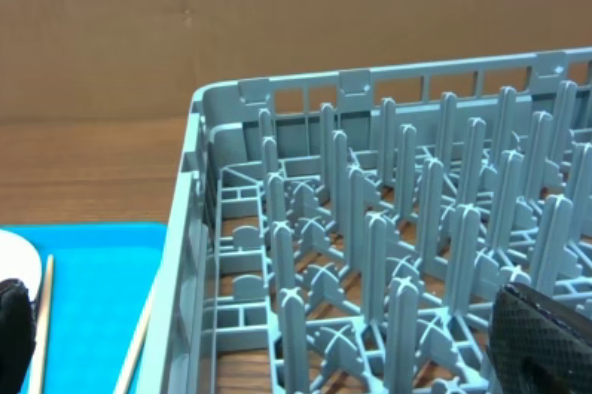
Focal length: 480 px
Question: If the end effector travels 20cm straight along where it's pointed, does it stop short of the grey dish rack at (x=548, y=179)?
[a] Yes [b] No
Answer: [a]

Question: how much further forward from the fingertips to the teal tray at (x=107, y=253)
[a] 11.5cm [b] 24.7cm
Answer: [b]

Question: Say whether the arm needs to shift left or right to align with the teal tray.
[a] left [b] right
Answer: [a]

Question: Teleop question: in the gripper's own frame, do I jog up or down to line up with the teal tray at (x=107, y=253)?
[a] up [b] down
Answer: [b]

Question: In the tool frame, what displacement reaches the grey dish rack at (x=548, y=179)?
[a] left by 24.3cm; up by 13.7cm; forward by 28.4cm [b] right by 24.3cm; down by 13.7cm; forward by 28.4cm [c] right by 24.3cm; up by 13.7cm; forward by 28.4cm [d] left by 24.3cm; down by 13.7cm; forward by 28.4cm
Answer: [b]

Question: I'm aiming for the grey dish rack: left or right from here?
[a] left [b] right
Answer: [b]

